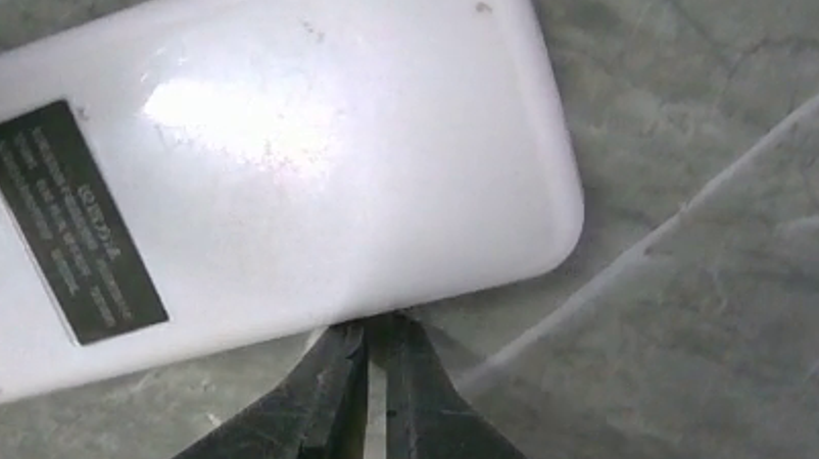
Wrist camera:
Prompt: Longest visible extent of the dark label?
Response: about 3.6 cm

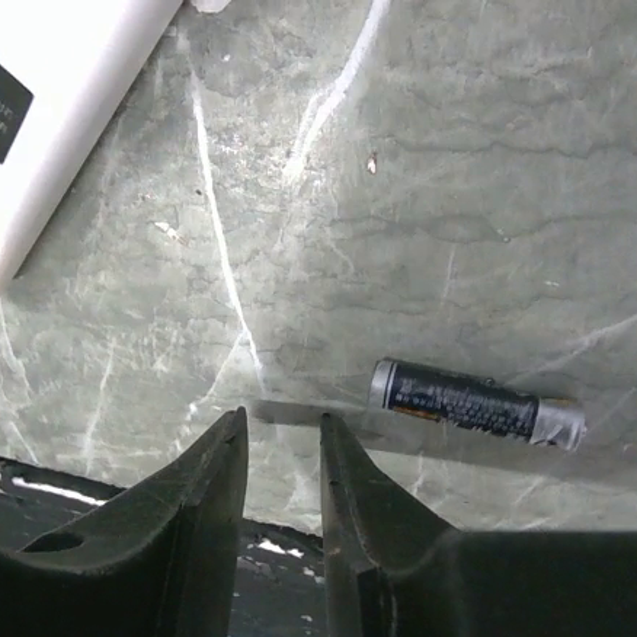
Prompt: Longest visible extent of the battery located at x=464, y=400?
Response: about 4.3 cm

